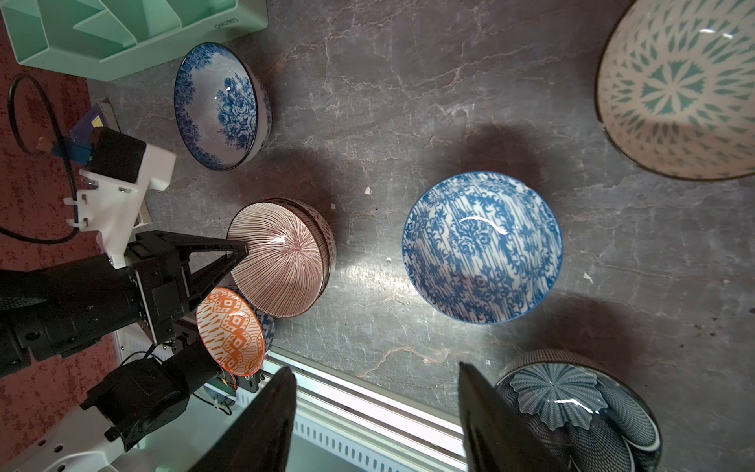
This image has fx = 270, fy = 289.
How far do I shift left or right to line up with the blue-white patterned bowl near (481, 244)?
right by 0.102 m
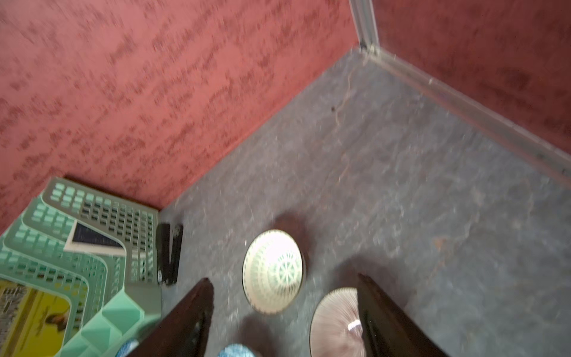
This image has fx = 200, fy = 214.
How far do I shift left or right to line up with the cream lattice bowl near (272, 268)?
left by 0.020 m
